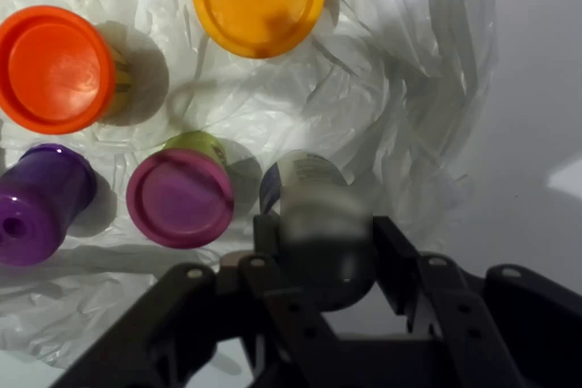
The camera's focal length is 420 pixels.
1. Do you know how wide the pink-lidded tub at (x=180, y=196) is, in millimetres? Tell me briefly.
50 millimetres, roughly.
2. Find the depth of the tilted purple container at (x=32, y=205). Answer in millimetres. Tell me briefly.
Around 195 millimetres.
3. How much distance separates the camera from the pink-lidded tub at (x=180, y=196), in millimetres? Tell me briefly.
It's roughly 199 millimetres from the lens.
